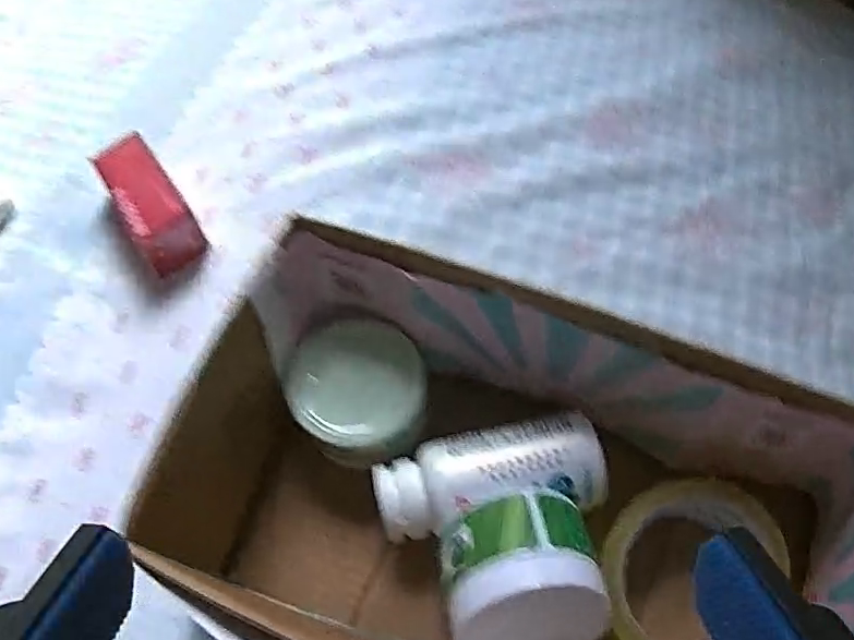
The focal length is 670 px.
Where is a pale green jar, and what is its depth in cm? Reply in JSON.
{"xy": [357, 379], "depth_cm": 32.6}
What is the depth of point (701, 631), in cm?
29.1
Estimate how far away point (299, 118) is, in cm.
46.8
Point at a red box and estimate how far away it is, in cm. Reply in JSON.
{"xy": [149, 216], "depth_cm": 39.1}
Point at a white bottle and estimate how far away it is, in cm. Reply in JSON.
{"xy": [496, 467], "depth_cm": 30.1}
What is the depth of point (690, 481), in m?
0.29
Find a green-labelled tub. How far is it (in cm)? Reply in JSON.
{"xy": [524, 570], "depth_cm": 25.0}
